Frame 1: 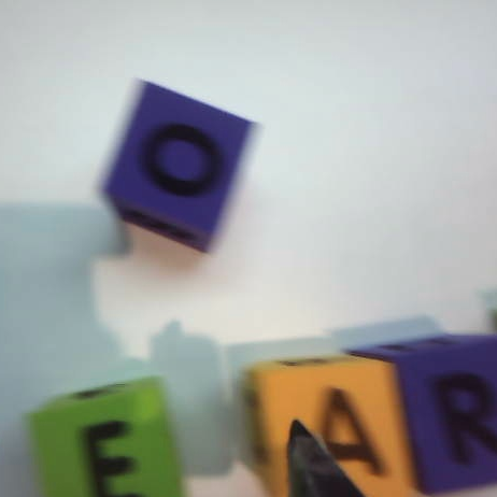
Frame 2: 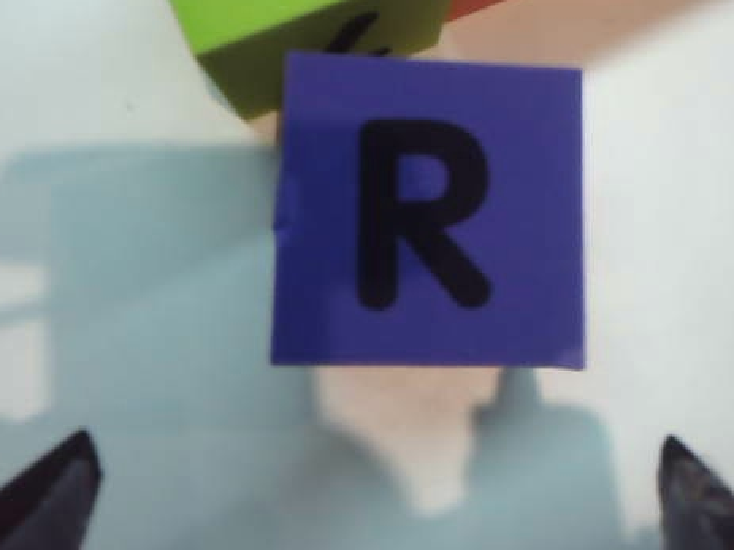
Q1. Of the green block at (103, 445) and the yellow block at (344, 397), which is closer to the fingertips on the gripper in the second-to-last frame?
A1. The green block

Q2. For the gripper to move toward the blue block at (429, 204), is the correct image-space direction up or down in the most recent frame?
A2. Up

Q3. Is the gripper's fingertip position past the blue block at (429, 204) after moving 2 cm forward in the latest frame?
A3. Nope

